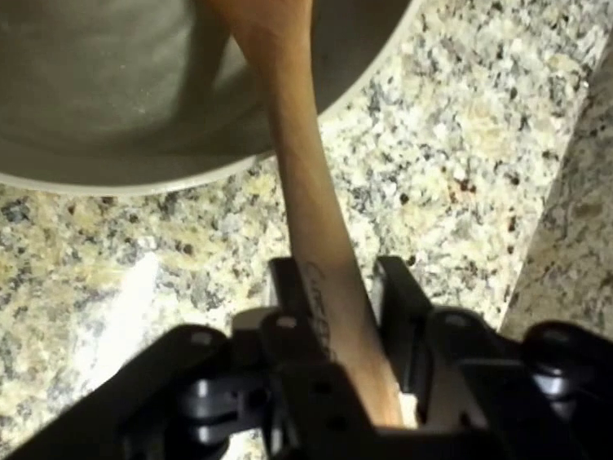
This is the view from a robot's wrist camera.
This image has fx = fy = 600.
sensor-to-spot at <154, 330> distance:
30.6 centimeters.
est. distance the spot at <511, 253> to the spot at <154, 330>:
22.1 centimeters.
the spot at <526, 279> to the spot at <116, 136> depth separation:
11.9 centimeters.
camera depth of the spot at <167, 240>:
30.4 centimeters.
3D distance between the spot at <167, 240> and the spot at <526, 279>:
21.9 centimeters.
